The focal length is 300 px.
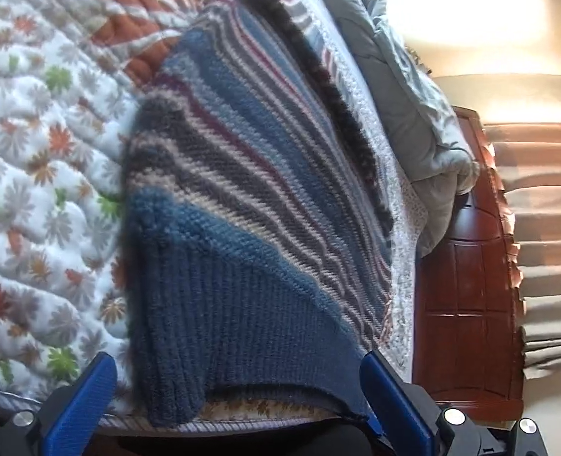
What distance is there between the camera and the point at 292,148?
0.260 meters

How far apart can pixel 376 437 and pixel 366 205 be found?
37.0 centimetres

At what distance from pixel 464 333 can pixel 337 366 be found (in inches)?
43.39

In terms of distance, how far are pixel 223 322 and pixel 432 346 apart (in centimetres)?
124.7

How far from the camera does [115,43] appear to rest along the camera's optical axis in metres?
0.120

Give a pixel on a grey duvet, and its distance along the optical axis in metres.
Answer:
(401, 94), 0.934 metres

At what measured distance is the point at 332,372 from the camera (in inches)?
11.91

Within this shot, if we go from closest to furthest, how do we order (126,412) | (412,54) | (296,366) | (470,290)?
(126,412)
(296,366)
(470,290)
(412,54)

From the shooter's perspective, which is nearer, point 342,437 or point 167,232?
point 167,232

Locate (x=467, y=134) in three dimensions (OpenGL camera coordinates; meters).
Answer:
(1.201, 0.625, -1.602)

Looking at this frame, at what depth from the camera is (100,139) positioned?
113 millimetres

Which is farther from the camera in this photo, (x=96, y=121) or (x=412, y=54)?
(x=412, y=54)

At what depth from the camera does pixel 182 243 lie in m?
0.139

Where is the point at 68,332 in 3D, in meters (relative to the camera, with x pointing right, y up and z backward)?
(-0.078, -0.037, -0.087)

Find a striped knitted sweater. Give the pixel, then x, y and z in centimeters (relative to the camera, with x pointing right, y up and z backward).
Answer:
(238,187), at (-2.6, 2.5, -18.7)

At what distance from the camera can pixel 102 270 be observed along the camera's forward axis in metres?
0.105

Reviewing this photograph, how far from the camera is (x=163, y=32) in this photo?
14.8 cm

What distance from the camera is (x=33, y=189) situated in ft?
0.268

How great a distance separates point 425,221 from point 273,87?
110.2cm
